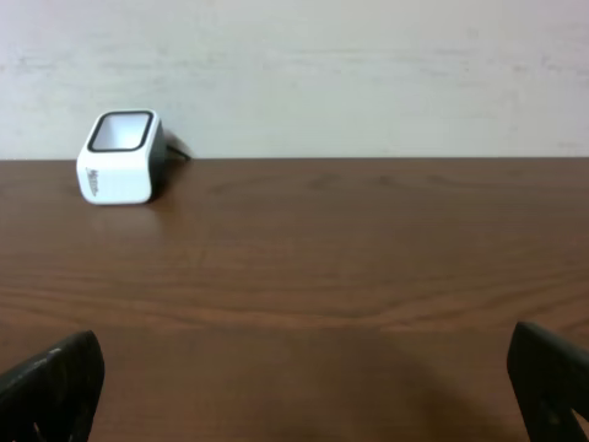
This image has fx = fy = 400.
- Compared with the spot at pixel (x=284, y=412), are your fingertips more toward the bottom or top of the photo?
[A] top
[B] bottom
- [A]
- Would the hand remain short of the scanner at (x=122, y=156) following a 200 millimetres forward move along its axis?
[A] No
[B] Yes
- [B]
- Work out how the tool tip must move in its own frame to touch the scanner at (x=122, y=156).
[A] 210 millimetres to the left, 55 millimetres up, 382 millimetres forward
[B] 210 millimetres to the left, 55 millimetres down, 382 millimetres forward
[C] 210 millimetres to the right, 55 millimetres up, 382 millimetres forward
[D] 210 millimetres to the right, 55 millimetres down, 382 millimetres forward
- [B]
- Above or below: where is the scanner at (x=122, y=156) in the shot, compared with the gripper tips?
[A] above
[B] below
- [A]
